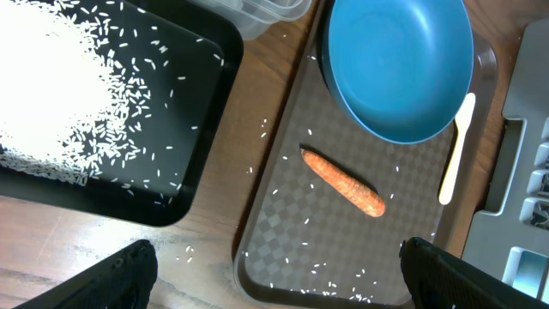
**From the camera's view, to reach the brown tray located at (353, 240), which way must the black tray located at (185, 22) travel horizontally?**
Right.

**Which direction, right or left, gets the black tray located at (185, 22) over to the large dark blue bowl located at (397, 42)?**
Right.

**in this photo, which way does the orange carrot have to slide to end up at the black tray located at (185, 22): right or left?**
Left.

**The black tray located at (185, 22) is the goal: which vertical direction on screen gets the orange carrot there?**
Up.

**Ignoring left and right, is the large dark blue bowl located at (397, 42) up or down from the orange carrot in the picture?**
Up.

**Compared with the orange carrot, is the brown tray located at (353, 240) down or up in the picture?**
Down.

